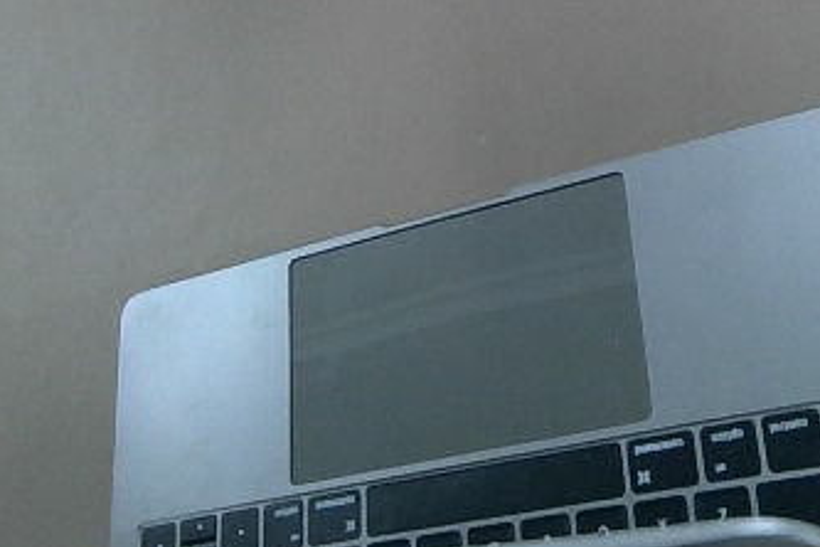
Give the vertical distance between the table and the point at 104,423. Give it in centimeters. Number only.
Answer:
0.0
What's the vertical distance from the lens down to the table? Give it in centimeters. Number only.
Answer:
34.4
